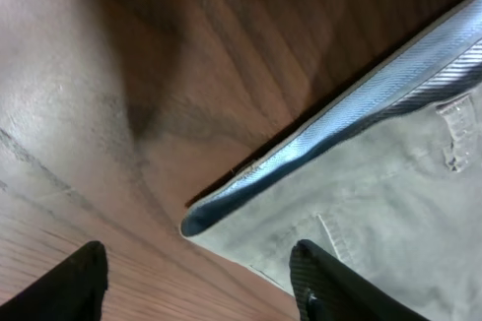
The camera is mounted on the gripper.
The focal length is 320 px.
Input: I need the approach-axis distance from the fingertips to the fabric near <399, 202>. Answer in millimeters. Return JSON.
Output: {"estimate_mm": 60}
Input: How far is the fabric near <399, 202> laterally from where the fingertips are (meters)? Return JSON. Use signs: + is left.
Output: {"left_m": -0.101}
